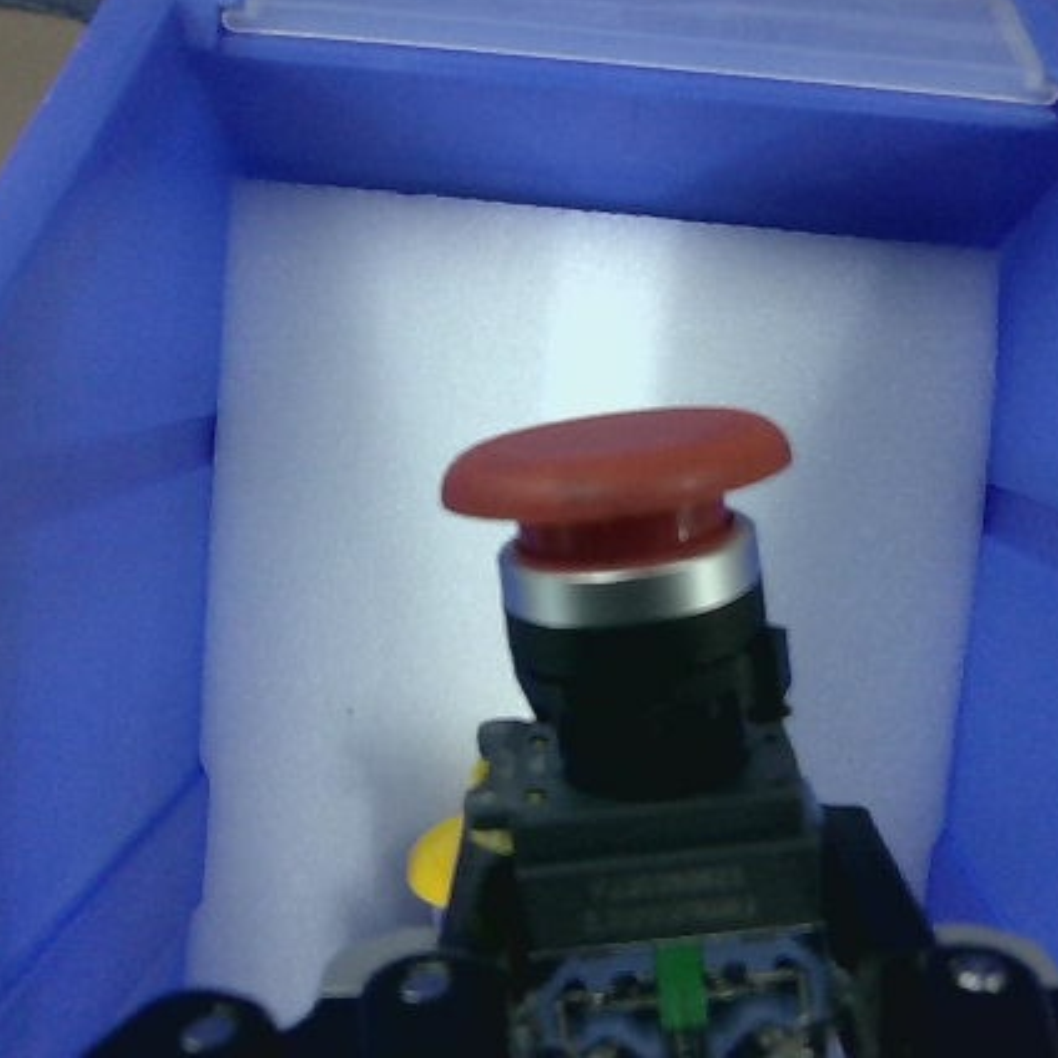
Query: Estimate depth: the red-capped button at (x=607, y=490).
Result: 131 mm
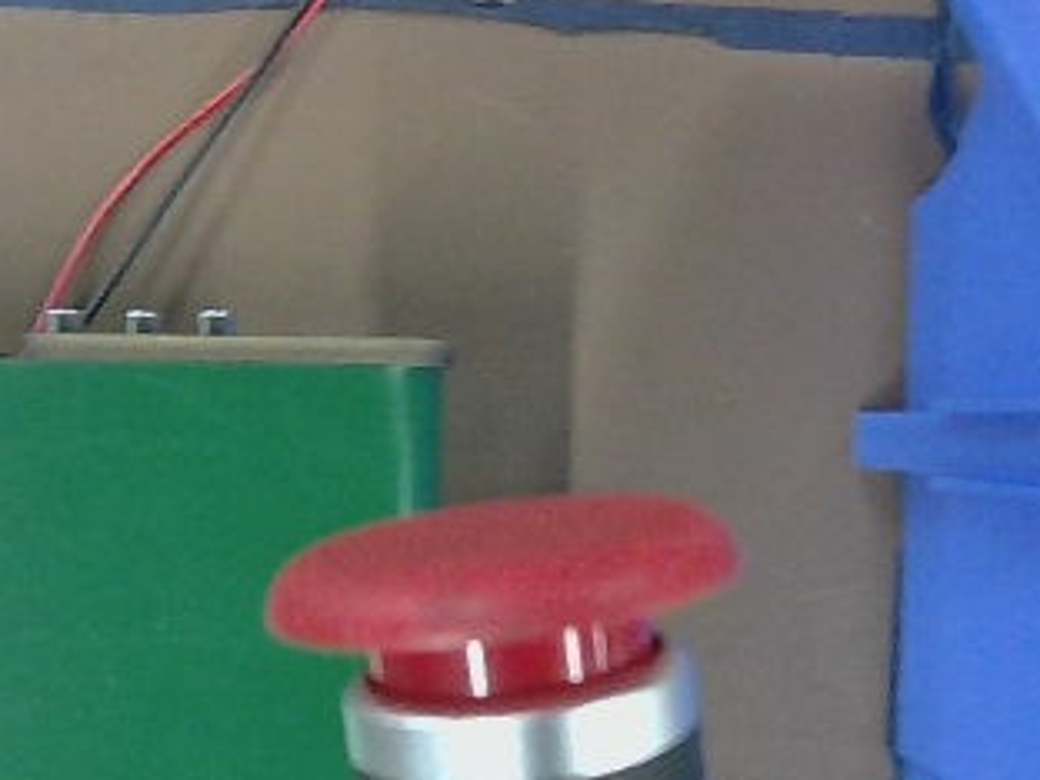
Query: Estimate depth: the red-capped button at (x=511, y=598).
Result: 131 mm
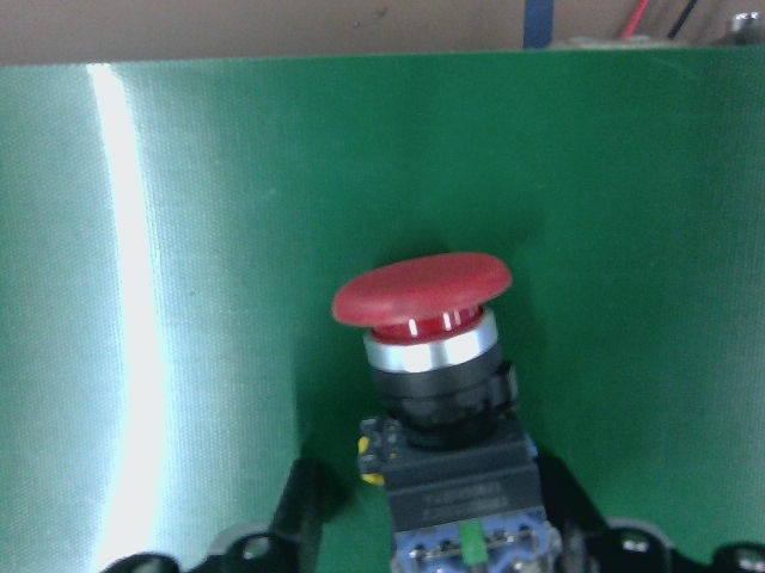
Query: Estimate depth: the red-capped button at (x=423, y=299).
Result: 116 mm
